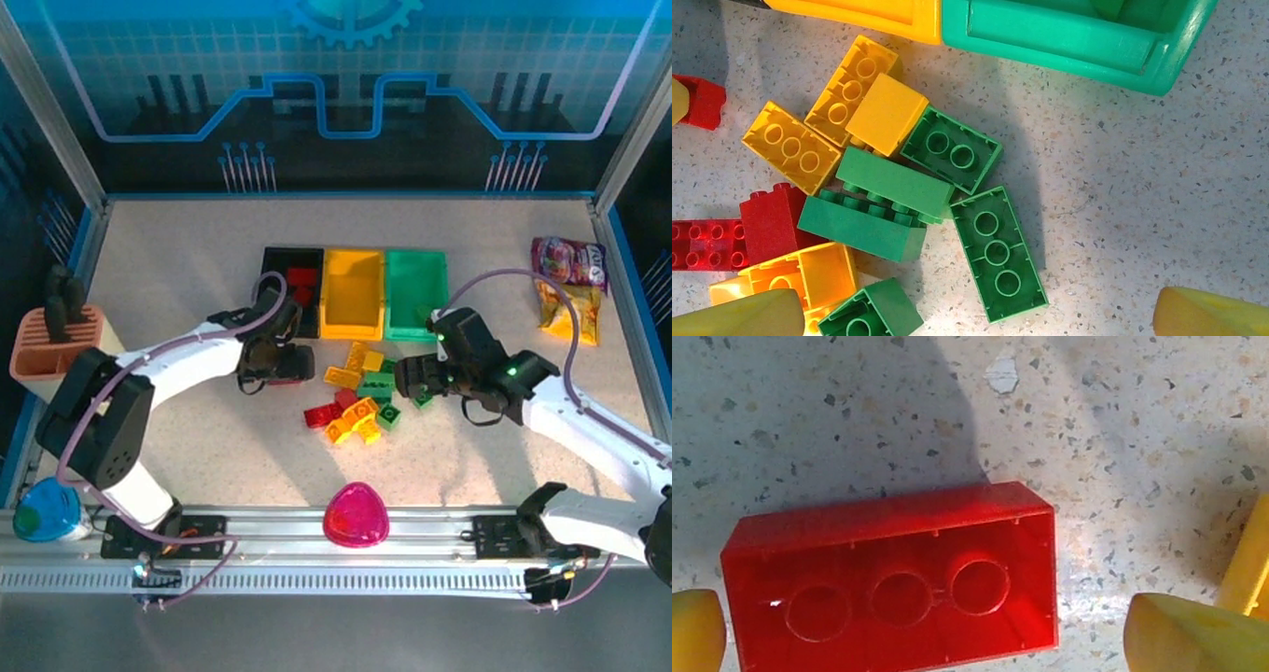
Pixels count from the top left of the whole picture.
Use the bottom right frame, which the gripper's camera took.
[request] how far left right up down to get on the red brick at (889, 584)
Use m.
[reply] 0.007 to the left, then 0.001 up
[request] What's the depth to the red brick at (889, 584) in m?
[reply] 0.100
